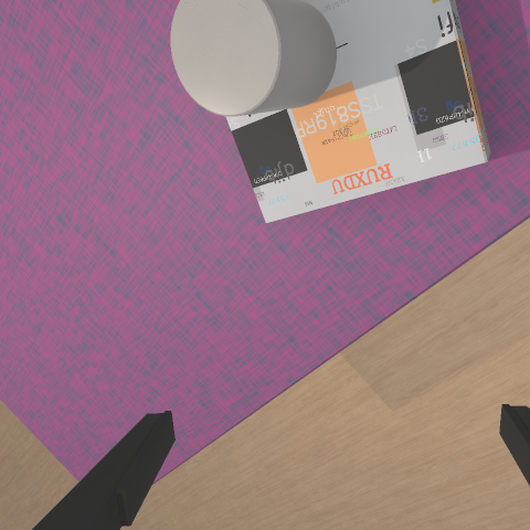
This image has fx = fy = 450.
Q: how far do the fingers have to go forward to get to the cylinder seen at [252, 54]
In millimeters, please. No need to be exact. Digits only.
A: 83
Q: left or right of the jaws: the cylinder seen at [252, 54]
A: left
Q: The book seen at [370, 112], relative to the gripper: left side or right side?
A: right
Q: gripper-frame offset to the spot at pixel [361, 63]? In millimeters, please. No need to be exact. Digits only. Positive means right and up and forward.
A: (14, 113, 133)
